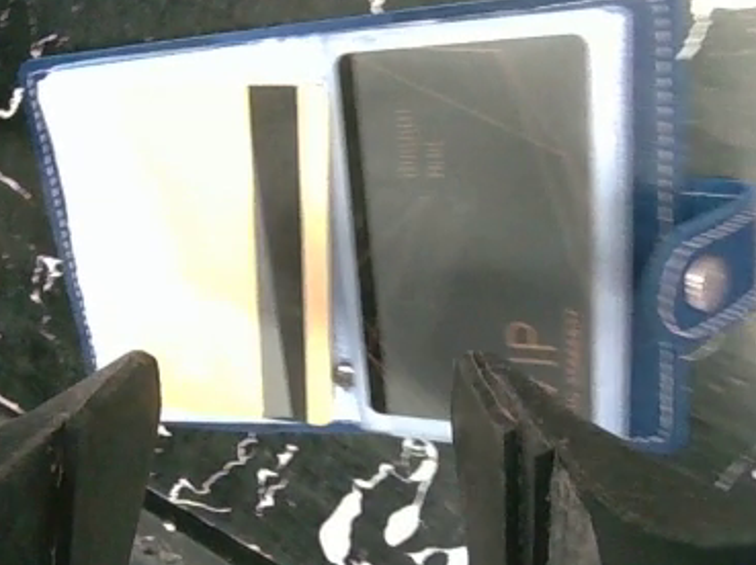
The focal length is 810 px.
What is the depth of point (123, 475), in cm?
12.7
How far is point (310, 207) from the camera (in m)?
0.19
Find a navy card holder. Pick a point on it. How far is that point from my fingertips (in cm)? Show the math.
Where the fingertips would meet: pixel (303, 366), depth ≈ 14.9 cm
Navy card holder: pixel (312, 211), depth ≈ 18.6 cm
Ahead = object depth − fingertip depth = 18.6 − 14.9 = 3.7 cm
Right of the fingertips ≈ 0.0 cm
Down from the fingertips ≈ -3.2 cm
Straight-line distance = √(ahead² + right² + down²) = √(3.7² + 0.0² + (-3.2)²) = 4.9 cm
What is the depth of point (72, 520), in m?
0.10
